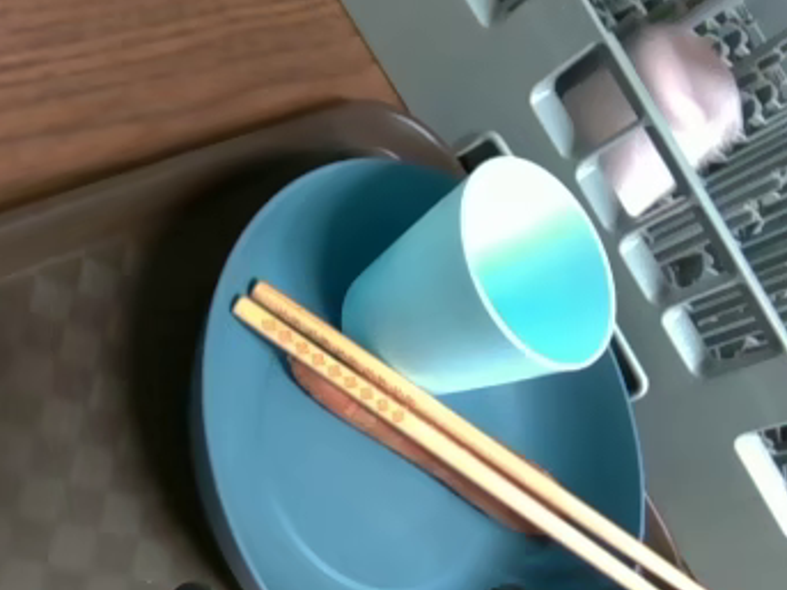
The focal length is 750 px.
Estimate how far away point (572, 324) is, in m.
0.271
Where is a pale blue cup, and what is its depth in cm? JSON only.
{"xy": [482, 304], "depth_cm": 23.0}
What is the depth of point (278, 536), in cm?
25.8
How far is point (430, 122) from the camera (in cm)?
37.2
